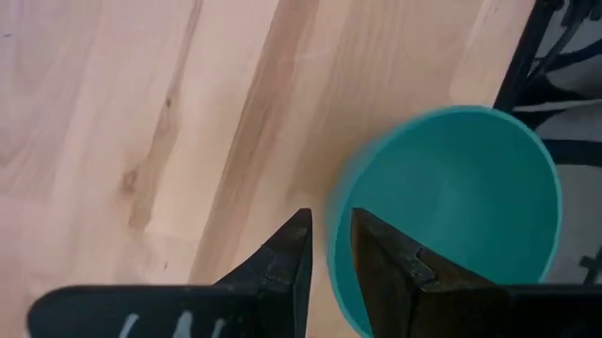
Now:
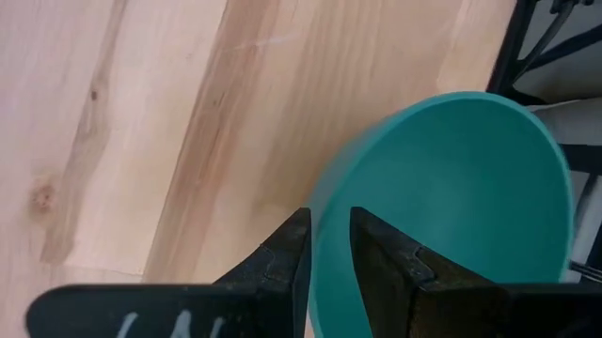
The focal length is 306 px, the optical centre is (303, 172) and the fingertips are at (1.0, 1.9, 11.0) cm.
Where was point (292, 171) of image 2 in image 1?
[319, 164]
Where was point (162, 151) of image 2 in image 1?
[217, 146]
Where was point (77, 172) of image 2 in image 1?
[155, 160]
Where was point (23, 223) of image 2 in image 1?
[117, 200]
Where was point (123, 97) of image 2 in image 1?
[190, 103]
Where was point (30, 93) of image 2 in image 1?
[125, 100]
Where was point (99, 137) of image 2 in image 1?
[171, 134]
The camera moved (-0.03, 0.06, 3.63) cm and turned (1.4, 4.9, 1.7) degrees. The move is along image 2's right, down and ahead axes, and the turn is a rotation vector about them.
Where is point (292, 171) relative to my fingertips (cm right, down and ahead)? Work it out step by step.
In image 1: (319, 164)
Lens distortion: small
Without the rotation = (319, 164) rotated by (-1.4, -4.9, -1.7) degrees = (293, 171)
Disparity in x = 293 − 292 = 1 px, too small to triangulate
Estimated depth ≈ 18.0 cm
Right of the camera = (x − centre x) × depth ÷ focal length = (292 − 303) × 18.0 ÷ 306 = -0.6 cm
Down from the camera = (y − centre y) × depth ÷ focal length = (171 − 172) × 18.0 ÷ 306 = -0.1 cm
Offset = (right, down, depth) − fingertips = (-0.6, -0.1, 18.0) − (1.0, 1.9, 11.0) = (-1.6, -2.0, 7.0) cm
Is that point where the fingertips would close? no
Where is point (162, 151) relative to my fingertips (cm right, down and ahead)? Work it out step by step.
In image 1: (217, 146)
Lens distortion: small
Without the rotation = (217, 146) rotated by (-1.4, -4.9, -1.7) degrees = (188, 156)
Disparity in x = 188 − 162 = 26 px
Pixels from centre = 188 − 303 = -115 px
Depth = (focal length × move right − pixels from centre × move ahead) ÷ disparity = (306 × (-0.03) − (-115) × 3.63) ÷ 26 = (-9.18 − (-417.45)) ÷ 26 = 408.27 ÷ 26 = 15.7 cm
Right of the camera = (x − centre x) × depth ÷ focal length = (162 − 303) × 15.7 ÷ 306 = -7.2 cm
Down from the camera = (y − centre y) × depth ÷ focal length = (151 − 172) × 15.7 ÷ 306 = -1.1 cm
Offset = (right, down, depth) − fingertips = (-7.2, -1.1, 15.7) − (1.0, 1.9, 11.0) = (-8.2, -3.0, 4.7) cm
Is that point where the fingertips would close? no
